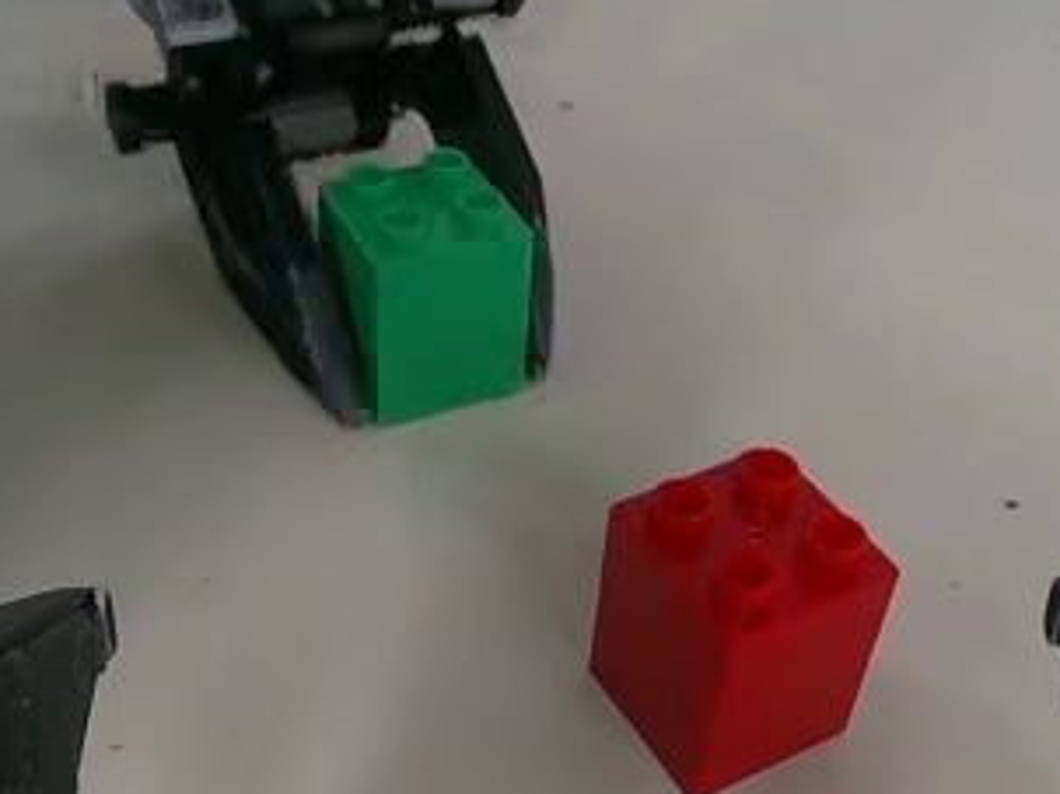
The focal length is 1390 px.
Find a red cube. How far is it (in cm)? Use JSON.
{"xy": [743, 592], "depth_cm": 17.9}
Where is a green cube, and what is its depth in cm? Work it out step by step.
Position in the image: (432, 250)
Endpoints: (412, 171), (472, 401)
Size in pixels = √((472 − 412)² + (401 − 171)²) = 238 px
True size ≈ 4.4 cm
Distance from the camera = focal length × true size / size in pixels = 1390 × 4.4 / 238 = 25.7 cm
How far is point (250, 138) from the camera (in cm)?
26.9
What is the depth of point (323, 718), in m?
0.21
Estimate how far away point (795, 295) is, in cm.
30.1
